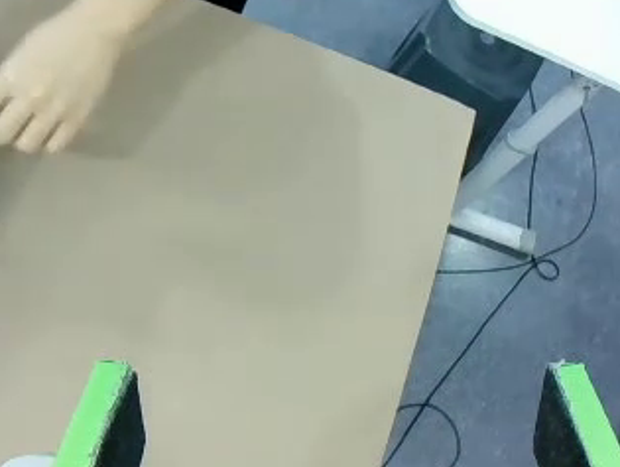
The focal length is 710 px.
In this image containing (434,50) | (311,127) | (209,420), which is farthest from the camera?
(434,50)

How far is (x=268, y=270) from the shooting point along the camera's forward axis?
0.741 metres

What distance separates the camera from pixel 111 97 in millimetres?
761

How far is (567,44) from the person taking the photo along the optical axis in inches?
36.03

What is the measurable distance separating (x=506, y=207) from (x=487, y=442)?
0.605m

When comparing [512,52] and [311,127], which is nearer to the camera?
[311,127]

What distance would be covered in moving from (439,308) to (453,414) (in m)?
0.260

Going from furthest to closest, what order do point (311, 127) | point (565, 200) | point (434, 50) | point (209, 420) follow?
point (565, 200), point (434, 50), point (311, 127), point (209, 420)

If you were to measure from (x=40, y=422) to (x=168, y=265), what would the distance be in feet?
0.683

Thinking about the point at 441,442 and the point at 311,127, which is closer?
the point at 311,127

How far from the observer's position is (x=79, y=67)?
571 mm

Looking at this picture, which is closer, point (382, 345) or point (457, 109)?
point (382, 345)

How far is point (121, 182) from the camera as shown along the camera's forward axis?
737 mm

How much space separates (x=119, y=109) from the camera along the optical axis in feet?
2.490

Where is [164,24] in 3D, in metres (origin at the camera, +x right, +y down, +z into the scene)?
(-0.173, -0.242, 0.800)

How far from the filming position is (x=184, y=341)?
704mm

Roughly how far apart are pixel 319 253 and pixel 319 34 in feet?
4.025

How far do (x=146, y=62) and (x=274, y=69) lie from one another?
0.149 m

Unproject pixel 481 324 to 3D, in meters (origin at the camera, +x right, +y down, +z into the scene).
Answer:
(0.417, 0.226, 1.705)

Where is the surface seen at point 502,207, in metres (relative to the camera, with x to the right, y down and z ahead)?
(0.501, -0.063, 1.807)

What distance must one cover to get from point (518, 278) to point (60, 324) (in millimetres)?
1328

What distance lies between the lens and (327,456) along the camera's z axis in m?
0.698

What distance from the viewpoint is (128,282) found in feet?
2.328
